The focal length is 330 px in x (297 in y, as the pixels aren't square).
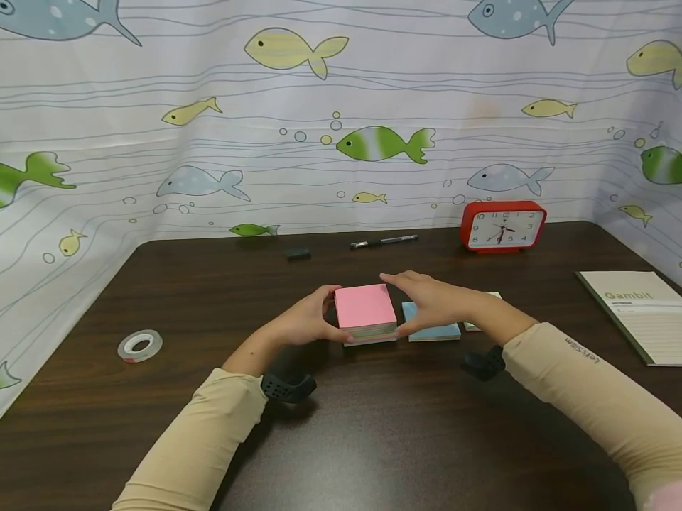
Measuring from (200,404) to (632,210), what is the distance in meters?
0.822

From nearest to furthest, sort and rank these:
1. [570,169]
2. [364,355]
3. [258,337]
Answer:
[258,337], [364,355], [570,169]

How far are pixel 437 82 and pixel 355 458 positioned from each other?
574 mm

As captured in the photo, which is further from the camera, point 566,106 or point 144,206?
point 144,206

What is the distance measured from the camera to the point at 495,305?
1.133 feet

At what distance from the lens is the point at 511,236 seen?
0.633 meters

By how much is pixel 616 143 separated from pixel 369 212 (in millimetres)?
499

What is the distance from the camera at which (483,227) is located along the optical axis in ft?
2.024

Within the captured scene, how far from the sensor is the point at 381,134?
563 mm

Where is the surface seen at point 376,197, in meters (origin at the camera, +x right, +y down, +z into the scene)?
(0.072, -0.130, 0.660)

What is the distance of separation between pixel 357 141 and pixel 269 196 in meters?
0.205

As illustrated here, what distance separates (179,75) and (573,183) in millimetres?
744

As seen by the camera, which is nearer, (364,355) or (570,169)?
(364,355)

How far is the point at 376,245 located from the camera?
0.681 m

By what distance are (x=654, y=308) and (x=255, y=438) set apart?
61.9 centimetres

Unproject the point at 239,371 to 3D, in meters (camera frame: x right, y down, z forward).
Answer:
(-0.107, 0.137, 0.358)

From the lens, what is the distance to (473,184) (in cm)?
65.2

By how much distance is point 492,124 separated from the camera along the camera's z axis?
560 mm

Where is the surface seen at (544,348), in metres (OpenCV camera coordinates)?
(0.192, 0.097, 0.298)

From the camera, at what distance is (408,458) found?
1.158 ft

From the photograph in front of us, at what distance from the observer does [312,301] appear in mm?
427

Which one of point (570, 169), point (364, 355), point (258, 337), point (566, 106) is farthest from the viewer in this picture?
point (570, 169)

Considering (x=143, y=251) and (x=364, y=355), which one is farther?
(x=143, y=251)
